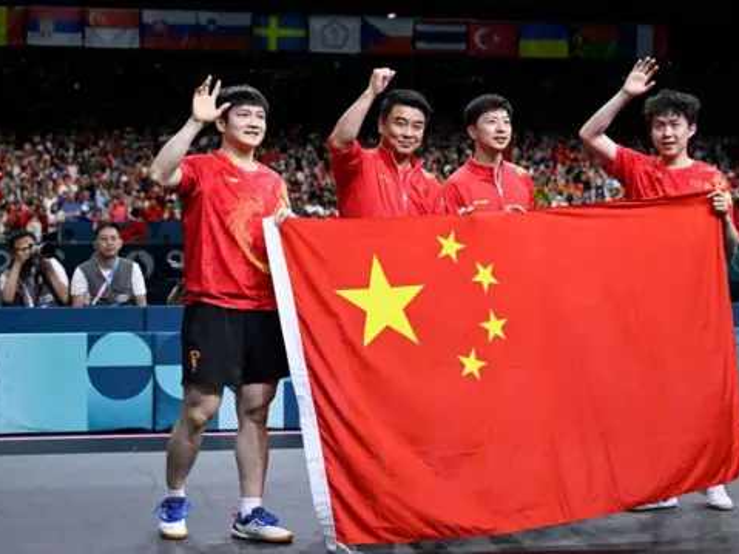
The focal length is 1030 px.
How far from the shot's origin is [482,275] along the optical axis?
428 cm

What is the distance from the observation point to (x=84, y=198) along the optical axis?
57.8 ft

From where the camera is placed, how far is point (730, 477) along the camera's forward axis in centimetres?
451

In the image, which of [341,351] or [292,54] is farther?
[292,54]

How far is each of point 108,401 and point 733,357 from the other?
417 centimetres

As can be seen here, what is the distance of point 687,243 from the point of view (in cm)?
467

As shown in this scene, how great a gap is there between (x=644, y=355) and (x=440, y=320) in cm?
95

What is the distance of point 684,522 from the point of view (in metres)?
4.62

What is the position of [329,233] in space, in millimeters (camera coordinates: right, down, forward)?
(-164, -176, 4210)

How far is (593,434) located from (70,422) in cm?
400

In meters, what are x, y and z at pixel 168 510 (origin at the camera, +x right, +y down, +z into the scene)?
(-0.85, 0.99, 4.39)

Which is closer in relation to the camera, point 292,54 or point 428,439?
point 428,439

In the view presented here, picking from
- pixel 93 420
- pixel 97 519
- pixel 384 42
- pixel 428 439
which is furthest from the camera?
pixel 384 42

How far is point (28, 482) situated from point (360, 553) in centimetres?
232

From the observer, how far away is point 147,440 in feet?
22.2

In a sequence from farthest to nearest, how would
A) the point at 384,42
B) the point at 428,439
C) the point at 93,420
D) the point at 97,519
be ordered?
1. the point at 384,42
2. the point at 93,420
3. the point at 97,519
4. the point at 428,439

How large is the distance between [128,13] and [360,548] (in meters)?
19.0

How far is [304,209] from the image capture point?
15.3 m

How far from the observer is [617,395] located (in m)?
4.32

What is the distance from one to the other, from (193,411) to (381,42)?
18.6m

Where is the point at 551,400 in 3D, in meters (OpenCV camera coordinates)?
(0.75, 0.51, 4.21)

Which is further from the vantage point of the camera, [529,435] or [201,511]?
[201,511]

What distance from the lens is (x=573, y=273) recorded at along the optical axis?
14.5 ft
